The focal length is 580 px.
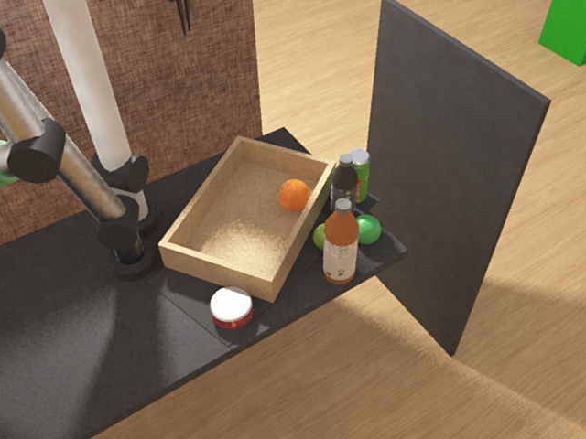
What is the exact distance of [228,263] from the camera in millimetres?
1189

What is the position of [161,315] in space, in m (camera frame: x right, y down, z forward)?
(-0.270, 0.196, 1.202)

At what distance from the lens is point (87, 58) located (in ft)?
3.336

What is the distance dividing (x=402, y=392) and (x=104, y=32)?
1410 mm

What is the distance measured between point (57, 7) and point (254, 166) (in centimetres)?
64.5

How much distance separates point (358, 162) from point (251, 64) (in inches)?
19.36

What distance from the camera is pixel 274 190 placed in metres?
1.428

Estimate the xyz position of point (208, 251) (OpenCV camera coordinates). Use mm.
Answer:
(-189, 72, 1304)

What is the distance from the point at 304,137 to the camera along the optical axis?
2.809m

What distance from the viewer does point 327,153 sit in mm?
2731

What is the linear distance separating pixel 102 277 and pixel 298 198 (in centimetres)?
46.1

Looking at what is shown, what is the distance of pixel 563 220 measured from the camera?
242.0cm

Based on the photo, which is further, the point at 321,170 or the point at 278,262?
the point at 321,170

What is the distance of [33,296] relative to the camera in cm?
124.0

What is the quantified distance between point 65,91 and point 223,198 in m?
0.433

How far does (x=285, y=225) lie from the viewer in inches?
53.22

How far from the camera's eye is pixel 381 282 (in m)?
2.228

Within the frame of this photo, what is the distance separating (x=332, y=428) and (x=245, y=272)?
909 millimetres

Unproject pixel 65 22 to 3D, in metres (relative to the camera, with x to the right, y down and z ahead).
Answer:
(-0.371, -0.322, 0.961)
